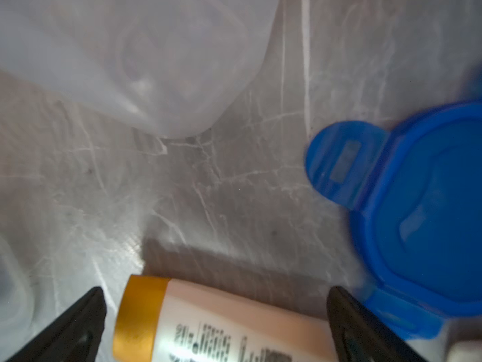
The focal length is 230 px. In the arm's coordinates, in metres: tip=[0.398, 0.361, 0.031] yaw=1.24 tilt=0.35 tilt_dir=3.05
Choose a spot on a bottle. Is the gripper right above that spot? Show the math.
Bottle: pixel (190, 330)
Spot straight below the gripper: (217, 297)
Gap right in the image ≈ -0.011 m
Gap up in the image ≈ -0.011 m
Image right, in the arm's axes = (cos(yaw), sin(yaw)) = (cos(1.24), sin(1.24)) = (0.325, 0.946)
Image up, in the arm's axes = (-sin(yaw), cos(yaw)) = (-0.946, 0.325)
Move = gap right × image right + gap up × image up = -0.011 × (0.325, 0.946) + (-0.011) × (-0.946, 0.325) = (0.007, -0.014) m
Goal = tip + move = (0.398, 0.361) + (0.007, -0.014) = (0.405, 0.347) m
Distance to move = √(0.007² + (-0.014)²) = 0.016 m
Lined up (within 0.02 m)? 0.016 < 0.02, so yes
